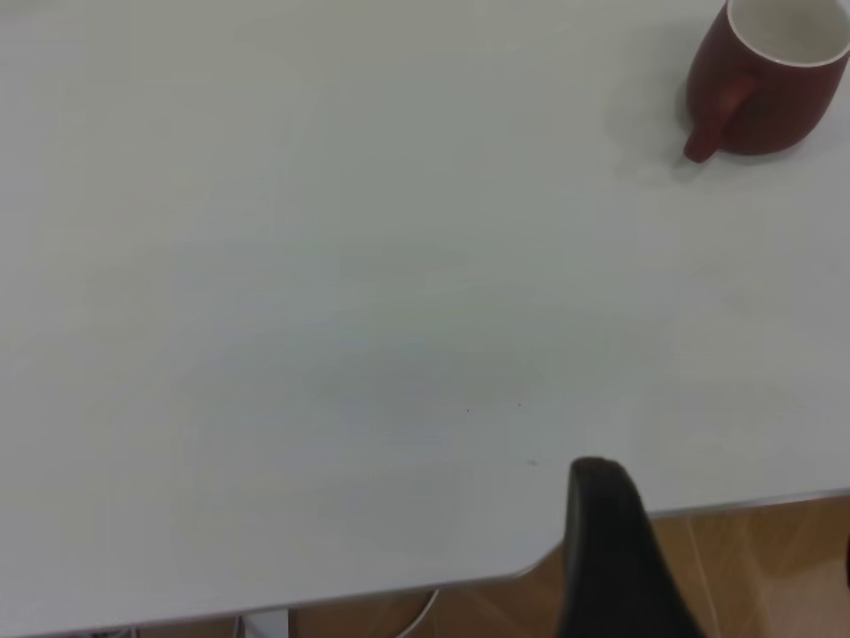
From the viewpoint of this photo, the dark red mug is 505 millimetres away.
